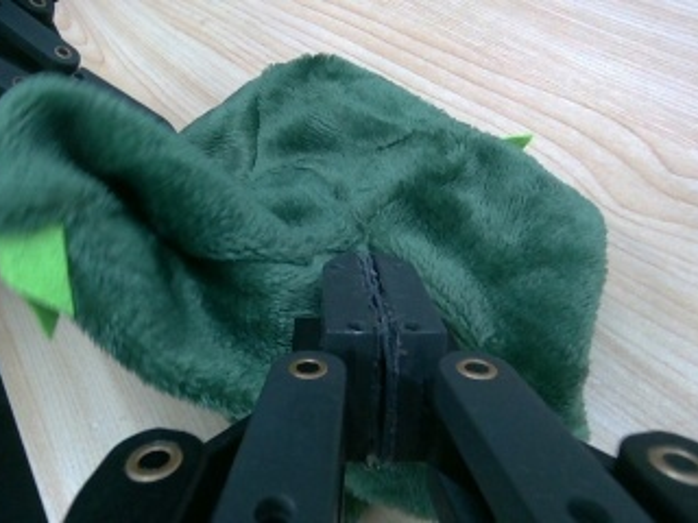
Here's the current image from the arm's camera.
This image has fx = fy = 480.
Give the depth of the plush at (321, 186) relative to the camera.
The depth is 137 millimeters.
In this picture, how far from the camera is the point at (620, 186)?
Roughly 184 millimeters.
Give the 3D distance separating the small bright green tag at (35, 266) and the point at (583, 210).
roughly 118 millimeters
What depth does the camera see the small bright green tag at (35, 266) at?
About 90 millimeters.
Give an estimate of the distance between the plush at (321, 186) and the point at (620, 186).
121 millimeters
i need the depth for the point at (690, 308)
I'd say 155 millimeters.
